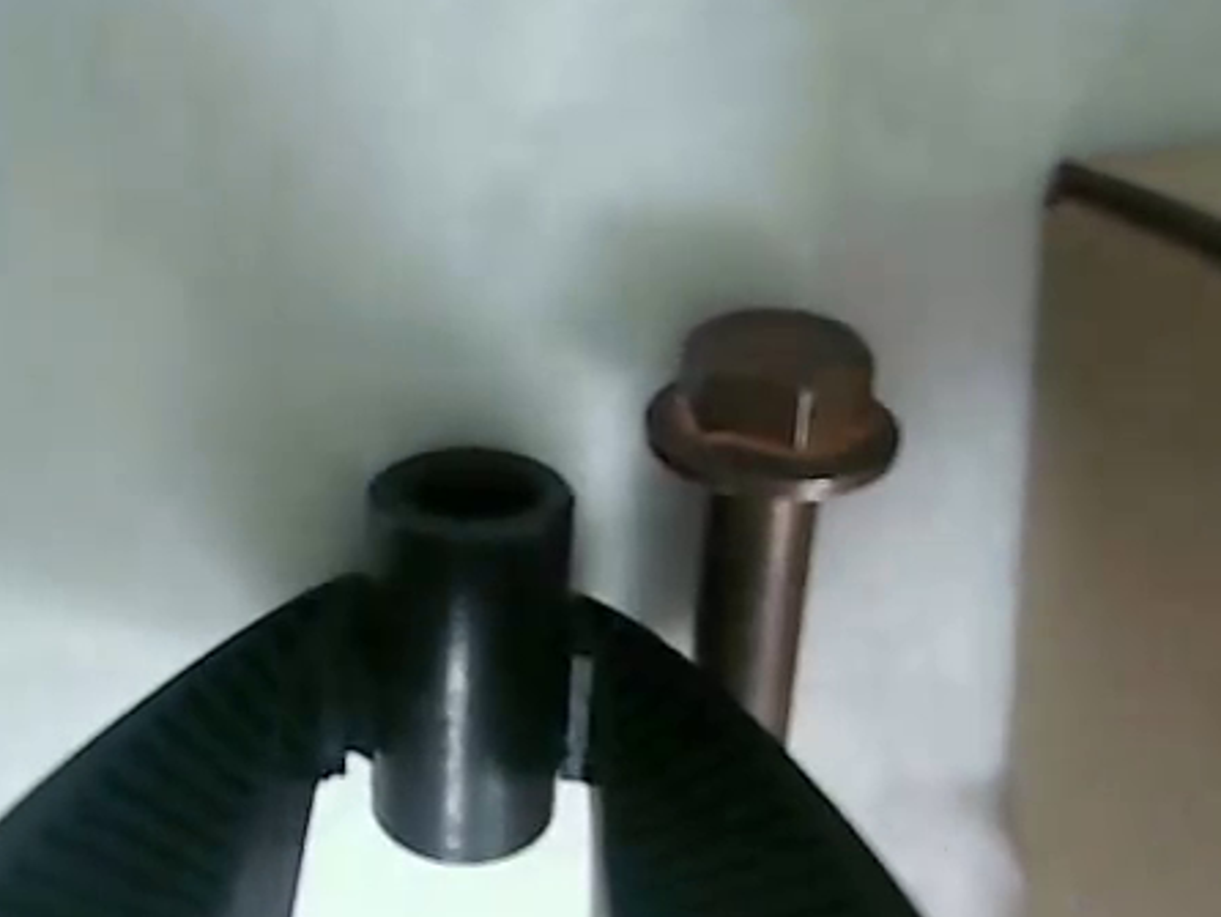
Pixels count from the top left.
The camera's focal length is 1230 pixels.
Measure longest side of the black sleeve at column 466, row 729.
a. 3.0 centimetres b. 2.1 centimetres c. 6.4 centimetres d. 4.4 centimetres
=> d.
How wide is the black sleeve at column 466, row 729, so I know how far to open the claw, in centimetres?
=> 1.8 centimetres.
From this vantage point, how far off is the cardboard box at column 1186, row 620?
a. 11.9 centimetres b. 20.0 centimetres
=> a.
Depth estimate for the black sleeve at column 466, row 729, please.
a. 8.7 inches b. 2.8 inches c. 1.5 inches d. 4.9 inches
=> d.
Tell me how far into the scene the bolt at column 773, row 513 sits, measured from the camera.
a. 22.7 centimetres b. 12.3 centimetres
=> b.
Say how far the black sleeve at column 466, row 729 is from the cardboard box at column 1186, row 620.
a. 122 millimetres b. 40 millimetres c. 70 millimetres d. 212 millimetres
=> c.
